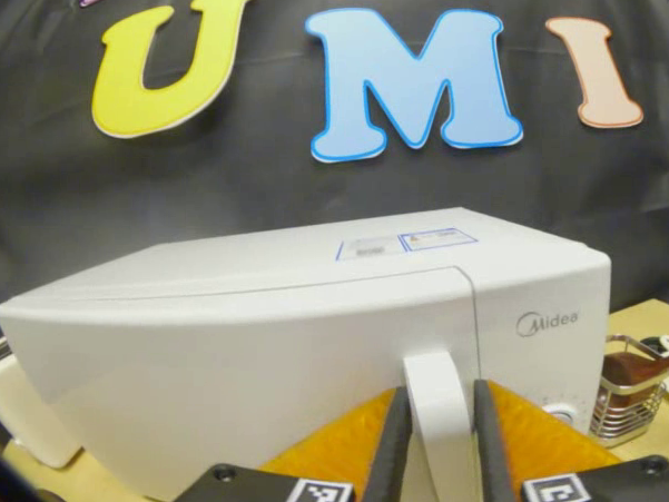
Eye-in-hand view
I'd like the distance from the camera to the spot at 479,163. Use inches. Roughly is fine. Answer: 21 inches
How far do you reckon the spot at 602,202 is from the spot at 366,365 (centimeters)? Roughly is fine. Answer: 62 centimeters
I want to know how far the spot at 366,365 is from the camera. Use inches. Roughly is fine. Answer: 6 inches
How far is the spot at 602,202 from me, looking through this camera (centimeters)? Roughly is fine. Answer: 51 centimeters
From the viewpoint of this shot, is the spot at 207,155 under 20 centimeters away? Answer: no
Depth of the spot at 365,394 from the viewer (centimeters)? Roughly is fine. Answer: 15 centimeters
